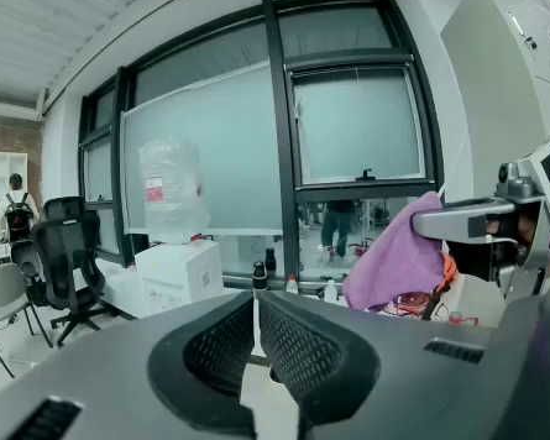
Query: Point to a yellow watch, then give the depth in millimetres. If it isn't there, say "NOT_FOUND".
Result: NOT_FOUND
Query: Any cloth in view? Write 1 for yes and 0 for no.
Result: 1
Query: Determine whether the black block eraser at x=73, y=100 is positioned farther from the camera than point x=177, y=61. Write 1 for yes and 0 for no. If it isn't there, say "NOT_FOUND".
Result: NOT_FOUND
